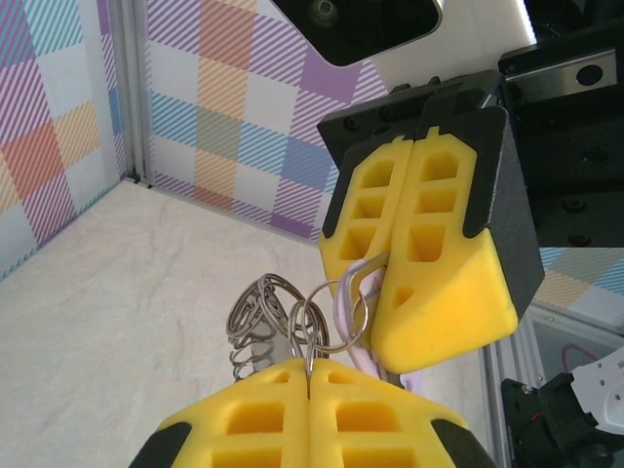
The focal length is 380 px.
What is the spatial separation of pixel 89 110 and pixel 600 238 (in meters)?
0.69

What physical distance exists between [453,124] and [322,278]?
1.867 feet

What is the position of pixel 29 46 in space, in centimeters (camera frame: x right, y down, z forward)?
(-34.8, -23.8, 47.7)

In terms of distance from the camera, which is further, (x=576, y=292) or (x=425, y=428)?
(x=576, y=292)

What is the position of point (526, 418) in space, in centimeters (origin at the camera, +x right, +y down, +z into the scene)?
(31.0, 25.8, 53.2)

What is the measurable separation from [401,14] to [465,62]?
0.04 meters

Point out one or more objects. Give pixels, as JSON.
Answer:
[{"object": "keyring", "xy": [254, 330]}]

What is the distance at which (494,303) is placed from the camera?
3.67 inches

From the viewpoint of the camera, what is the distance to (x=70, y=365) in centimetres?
46.8

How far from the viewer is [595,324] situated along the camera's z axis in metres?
0.73

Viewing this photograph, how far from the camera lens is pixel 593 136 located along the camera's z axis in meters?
0.11

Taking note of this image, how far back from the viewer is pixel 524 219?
10.6 centimetres

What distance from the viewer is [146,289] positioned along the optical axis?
57.2 centimetres

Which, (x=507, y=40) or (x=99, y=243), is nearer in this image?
(x=507, y=40)

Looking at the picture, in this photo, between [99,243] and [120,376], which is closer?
[120,376]

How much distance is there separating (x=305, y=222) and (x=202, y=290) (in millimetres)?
273

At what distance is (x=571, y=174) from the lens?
121mm

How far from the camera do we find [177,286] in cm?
58.8
